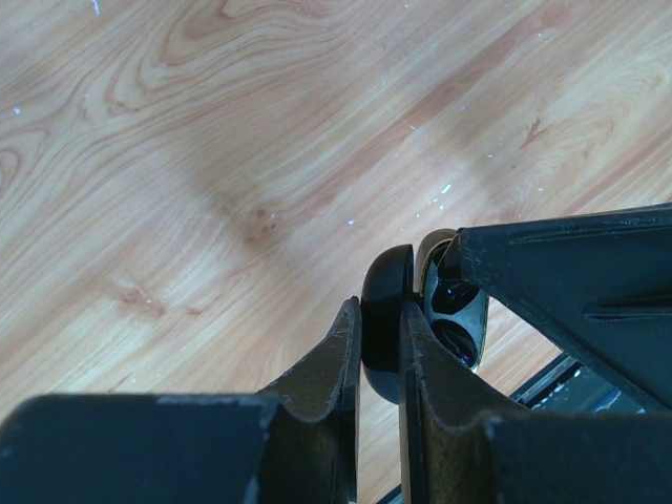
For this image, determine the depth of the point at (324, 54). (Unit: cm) 26.0cm.
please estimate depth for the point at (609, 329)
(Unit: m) 0.105m.
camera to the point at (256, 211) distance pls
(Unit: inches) 11.3in.
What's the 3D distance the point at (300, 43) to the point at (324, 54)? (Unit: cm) 1.4cm.
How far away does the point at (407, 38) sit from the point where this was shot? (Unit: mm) 266mm.
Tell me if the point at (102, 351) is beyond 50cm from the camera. No.
